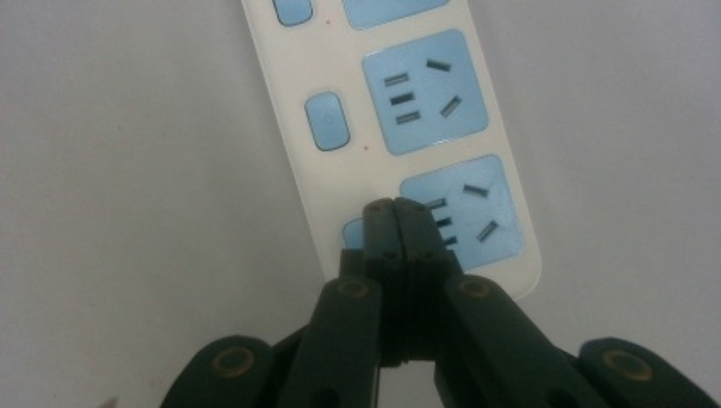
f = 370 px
The true length of the blue switch button seen at column 323, row 109, not its pixel size, is 2 cm.
Side to side, the width of the blue switch button seen at column 323, row 109 is about 1 cm.
From where the picture was taken, the blue switch button seen at column 323, row 109 is about 12 cm away.
